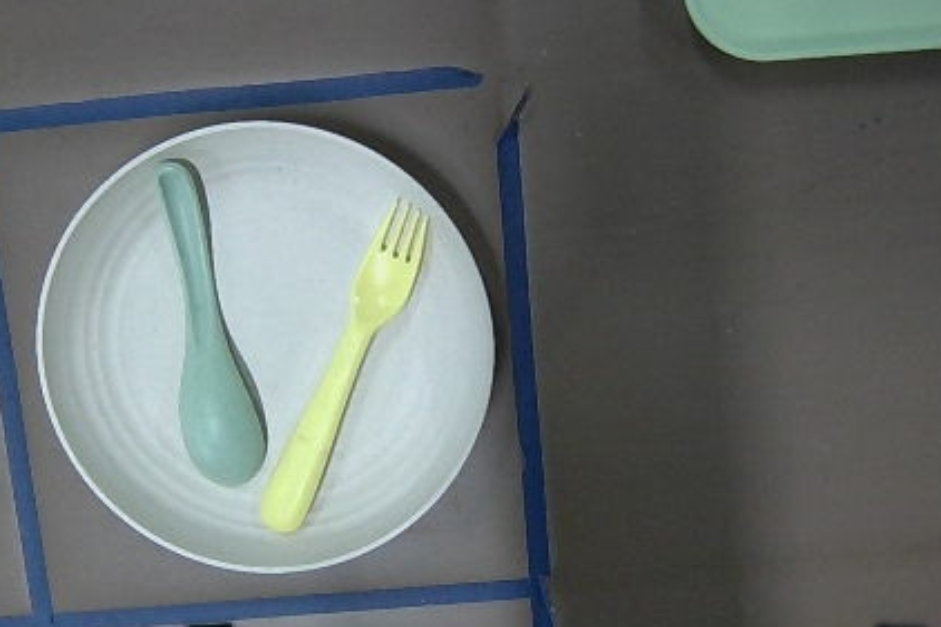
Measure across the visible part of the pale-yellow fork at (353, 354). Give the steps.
True size ≈ 16.3 cm
Edges: (280, 531), (416, 206)
Size in pixels = √((416 − 280)² + (531 − 206)²) = 352 px
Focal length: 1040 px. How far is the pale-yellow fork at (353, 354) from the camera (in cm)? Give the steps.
Distance = focal length × true size ÷ size in pixels = 1040 × 16.3 ÷ 352 = 48.2 cm
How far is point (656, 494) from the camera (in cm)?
49.0
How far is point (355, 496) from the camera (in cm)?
49.2
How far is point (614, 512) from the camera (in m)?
0.493
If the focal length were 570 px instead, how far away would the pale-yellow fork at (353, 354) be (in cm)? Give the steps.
Distance = focal length × true size ÷ size in pixels = 570 × 16.3 ÷ 352 = 26.4 cm
